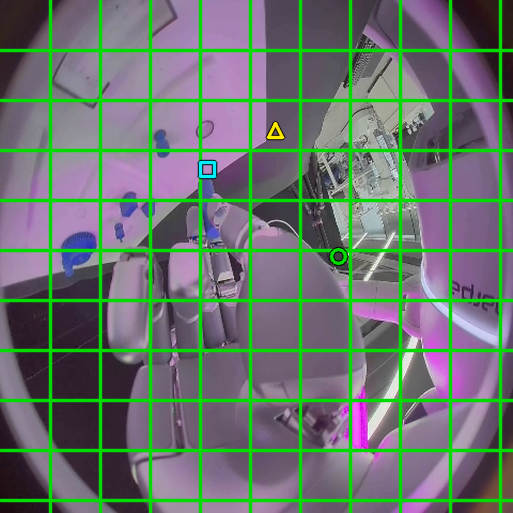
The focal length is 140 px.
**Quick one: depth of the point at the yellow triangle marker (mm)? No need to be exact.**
215 millimetres.

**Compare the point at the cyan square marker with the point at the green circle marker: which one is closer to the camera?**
The point at the cyan square marker.

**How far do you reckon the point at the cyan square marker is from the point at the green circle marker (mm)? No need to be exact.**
1328 millimetres.

